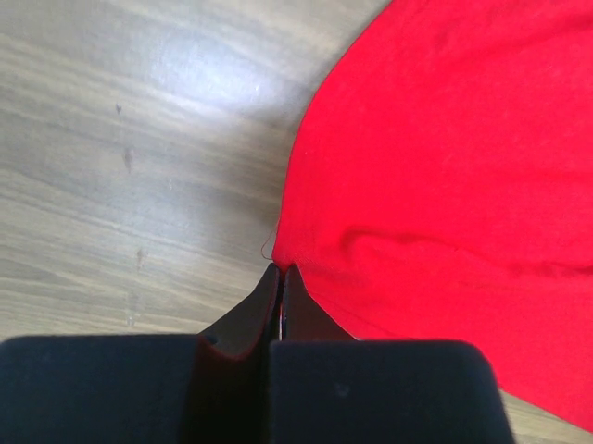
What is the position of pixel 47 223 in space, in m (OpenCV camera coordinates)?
(-0.142, -0.002, 0.202)

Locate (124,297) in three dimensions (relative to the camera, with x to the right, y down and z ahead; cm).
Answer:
(-10.6, 4.3, 22.0)

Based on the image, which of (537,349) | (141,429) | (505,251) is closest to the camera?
(141,429)

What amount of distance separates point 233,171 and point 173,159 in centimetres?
3.3

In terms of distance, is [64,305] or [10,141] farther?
[64,305]

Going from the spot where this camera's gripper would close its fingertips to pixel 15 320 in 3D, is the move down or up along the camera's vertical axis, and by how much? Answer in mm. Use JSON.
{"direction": "down", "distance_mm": 38}

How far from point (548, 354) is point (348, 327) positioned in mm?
164

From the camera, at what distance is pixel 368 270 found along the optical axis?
0.235m

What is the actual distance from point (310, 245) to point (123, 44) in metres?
0.149

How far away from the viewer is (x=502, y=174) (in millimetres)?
227

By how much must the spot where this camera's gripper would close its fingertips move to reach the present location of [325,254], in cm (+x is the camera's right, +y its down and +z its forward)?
(2.3, -0.1, 8.0)

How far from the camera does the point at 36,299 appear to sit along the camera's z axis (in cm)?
21.3

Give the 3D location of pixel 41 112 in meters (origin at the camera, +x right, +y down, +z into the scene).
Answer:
(-0.134, -0.060, 0.187)

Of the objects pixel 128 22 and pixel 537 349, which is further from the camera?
pixel 537 349

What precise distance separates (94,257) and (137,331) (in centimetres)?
5.4

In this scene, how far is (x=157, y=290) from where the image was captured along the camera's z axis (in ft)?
0.726

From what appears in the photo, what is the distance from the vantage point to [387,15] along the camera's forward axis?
0.639 ft

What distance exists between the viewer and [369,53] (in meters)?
0.199

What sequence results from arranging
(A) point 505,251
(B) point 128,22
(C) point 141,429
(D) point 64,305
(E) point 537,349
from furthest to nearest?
(E) point 537,349
(A) point 505,251
(D) point 64,305
(B) point 128,22
(C) point 141,429

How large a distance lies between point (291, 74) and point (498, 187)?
5.78 inches

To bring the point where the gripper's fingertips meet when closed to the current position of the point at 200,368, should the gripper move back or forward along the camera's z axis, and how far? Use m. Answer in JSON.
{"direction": "back", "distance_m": 0.109}

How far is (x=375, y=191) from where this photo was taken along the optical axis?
22.2 centimetres

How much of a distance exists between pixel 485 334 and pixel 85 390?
29.1cm

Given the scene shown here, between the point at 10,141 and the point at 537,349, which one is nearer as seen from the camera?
the point at 10,141

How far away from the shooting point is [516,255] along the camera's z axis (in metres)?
0.246

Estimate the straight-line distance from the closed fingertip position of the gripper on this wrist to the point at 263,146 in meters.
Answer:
0.087

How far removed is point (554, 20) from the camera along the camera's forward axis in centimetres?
20.5
